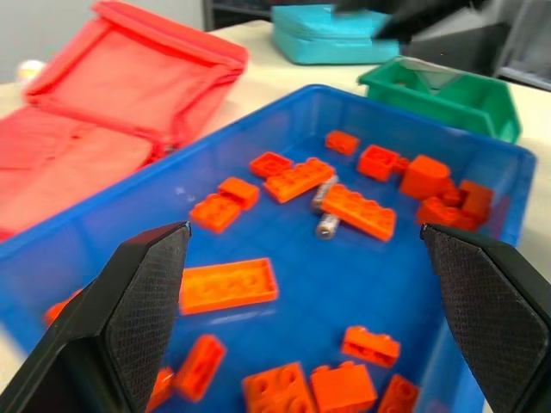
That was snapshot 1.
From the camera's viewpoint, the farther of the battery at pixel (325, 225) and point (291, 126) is point (291, 126).
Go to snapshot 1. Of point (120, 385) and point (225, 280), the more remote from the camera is point (225, 280).
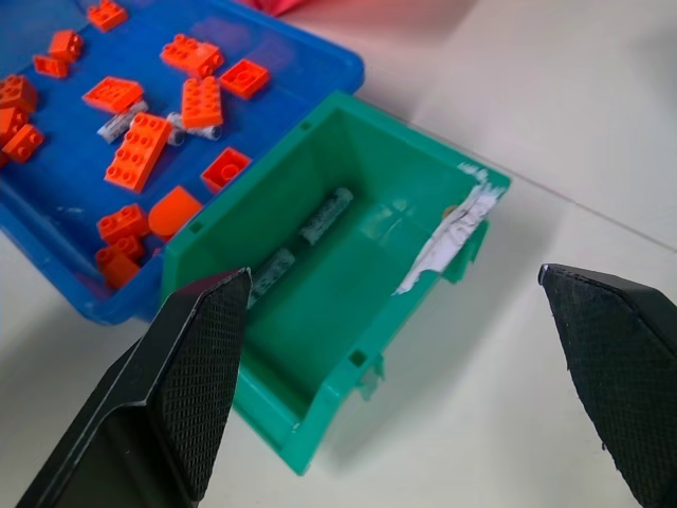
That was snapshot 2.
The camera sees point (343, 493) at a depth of 21.5 centimetres.
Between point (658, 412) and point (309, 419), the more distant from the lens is point (309, 419).
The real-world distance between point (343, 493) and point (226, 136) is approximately 26.9 centimetres.
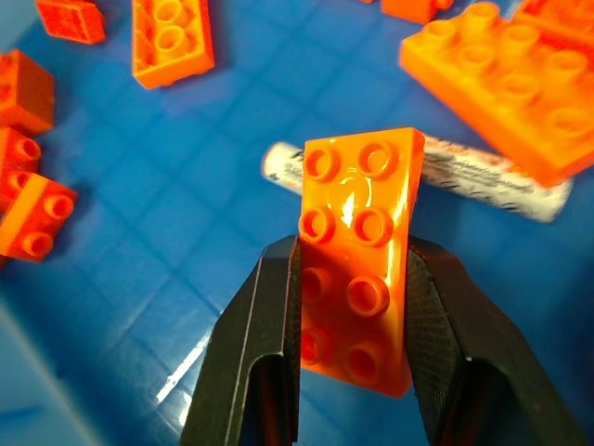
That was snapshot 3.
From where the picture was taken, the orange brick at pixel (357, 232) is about 8.7 centimetres away.
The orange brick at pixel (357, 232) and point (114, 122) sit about 12.0 centimetres from each other.
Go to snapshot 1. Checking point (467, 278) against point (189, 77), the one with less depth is point (467, 278).
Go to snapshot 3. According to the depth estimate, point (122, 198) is 13.8 centimetres from the camera.
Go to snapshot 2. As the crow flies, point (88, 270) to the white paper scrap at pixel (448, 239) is 23.5 centimetres.
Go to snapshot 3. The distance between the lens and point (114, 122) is 15.2 centimetres.
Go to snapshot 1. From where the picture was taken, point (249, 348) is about 20.3 centimetres away.
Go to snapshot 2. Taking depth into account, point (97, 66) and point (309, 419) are 40.9 centimetres apart.
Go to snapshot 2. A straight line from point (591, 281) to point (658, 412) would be 2.7 centimetres long.
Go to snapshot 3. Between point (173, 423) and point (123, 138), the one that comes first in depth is point (173, 423).
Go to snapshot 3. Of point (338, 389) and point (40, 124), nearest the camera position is point (338, 389).
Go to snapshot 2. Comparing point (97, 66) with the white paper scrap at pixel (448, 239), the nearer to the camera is the white paper scrap at pixel (448, 239).
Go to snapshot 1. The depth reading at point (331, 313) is 22.4 centimetres.
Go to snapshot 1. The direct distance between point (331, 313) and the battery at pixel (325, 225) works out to 7.2 centimetres.
